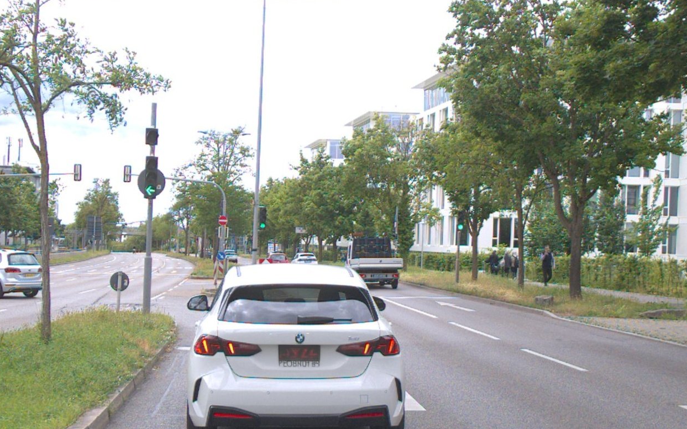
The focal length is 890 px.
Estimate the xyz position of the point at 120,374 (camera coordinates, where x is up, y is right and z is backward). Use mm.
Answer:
(-1707, -2502, -9829)

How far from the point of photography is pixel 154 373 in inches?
458

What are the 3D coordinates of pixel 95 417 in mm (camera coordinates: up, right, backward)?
(-1686, -2151, -7605)

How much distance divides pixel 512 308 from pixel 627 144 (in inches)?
252

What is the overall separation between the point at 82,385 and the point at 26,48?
4240mm

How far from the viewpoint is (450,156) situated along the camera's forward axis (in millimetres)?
35749

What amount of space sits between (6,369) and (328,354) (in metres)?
4.96

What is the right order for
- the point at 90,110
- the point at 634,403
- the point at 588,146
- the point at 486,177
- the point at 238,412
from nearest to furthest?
1. the point at 238,412
2. the point at 634,403
3. the point at 90,110
4. the point at 588,146
5. the point at 486,177

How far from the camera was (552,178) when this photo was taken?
30.3m

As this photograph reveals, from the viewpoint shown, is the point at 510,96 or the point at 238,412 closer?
the point at 238,412

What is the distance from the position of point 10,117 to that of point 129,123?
1.79 meters

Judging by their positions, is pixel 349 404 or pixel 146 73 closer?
pixel 349 404

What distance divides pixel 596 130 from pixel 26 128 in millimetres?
21229

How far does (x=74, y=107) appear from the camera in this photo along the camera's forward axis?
11.5 metres

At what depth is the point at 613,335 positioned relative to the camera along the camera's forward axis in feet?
60.8

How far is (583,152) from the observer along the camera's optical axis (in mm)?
28077

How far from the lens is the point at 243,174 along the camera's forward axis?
75675 millimetres

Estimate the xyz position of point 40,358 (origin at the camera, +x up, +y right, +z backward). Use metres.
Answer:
(-1.63, -3.61, -10.42)

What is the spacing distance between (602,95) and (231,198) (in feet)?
156

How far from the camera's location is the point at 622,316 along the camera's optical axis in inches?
932

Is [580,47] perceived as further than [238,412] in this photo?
Yes

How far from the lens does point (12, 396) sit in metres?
8.06

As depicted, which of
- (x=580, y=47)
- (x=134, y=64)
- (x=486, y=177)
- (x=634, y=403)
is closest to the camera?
(x=634, y=403)
